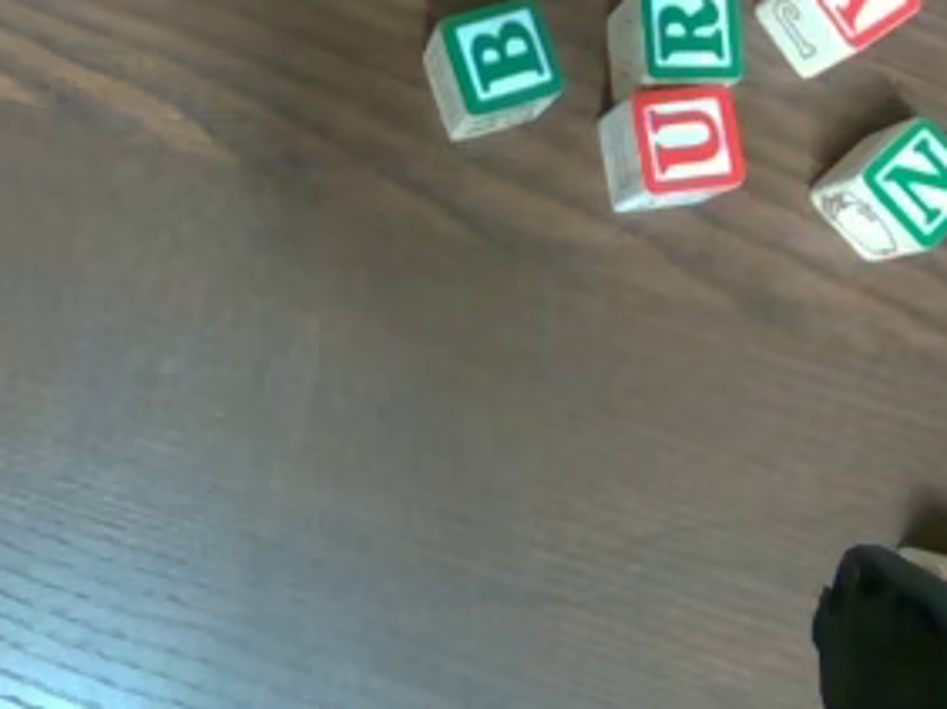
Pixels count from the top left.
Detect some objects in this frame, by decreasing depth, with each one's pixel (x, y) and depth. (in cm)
1. wooden alphabet block: [659, 146], 31.1 cm
2. wooden alphabet block: [495, 68], 31.1 cm

